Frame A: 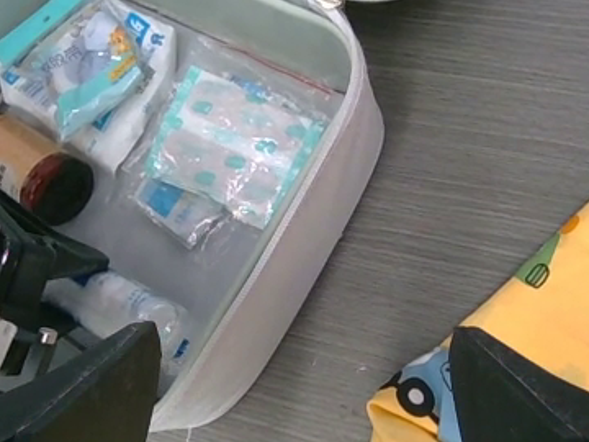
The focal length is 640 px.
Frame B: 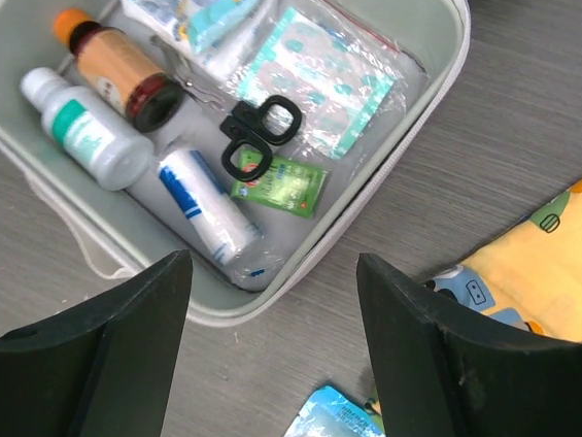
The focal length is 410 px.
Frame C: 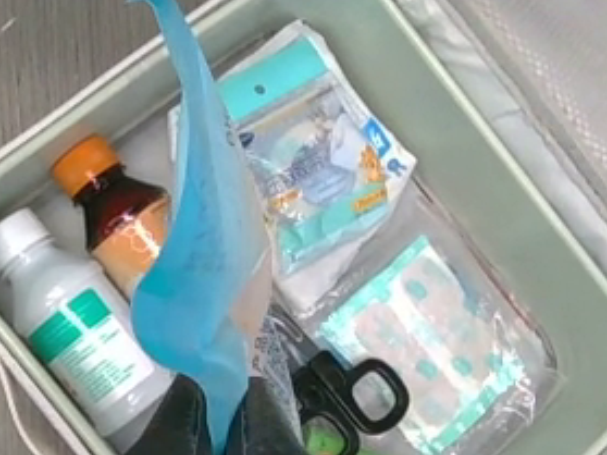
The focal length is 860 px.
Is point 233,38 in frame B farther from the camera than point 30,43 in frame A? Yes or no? No.
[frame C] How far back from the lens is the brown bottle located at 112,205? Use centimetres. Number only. 36.5
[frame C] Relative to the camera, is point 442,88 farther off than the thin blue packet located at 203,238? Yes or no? Yes.
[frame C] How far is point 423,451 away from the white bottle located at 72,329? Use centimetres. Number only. 18.2
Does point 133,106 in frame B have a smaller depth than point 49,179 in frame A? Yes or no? Yes.
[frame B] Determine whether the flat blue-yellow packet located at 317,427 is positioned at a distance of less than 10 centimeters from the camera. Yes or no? No.
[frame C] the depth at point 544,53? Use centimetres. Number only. 38.6
